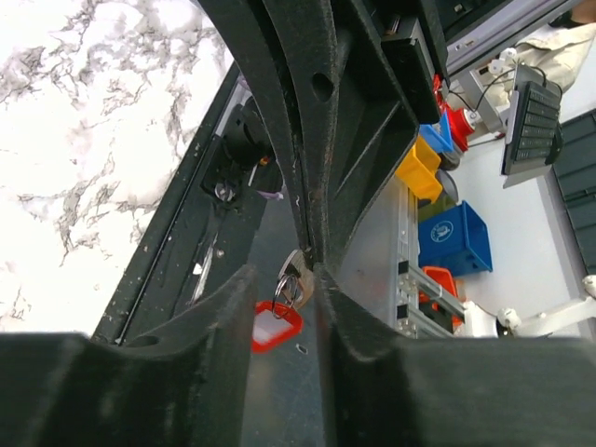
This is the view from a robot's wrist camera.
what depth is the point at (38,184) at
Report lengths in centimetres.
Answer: Depth: 39.2 cm.
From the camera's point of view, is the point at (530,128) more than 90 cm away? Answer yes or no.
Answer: No.
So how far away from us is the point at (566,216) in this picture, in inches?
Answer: The depth is 85.5 in.
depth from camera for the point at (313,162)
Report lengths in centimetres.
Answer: It's roughly 13.7 cm from the lens.
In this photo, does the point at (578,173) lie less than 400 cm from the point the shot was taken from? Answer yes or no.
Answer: Yes.
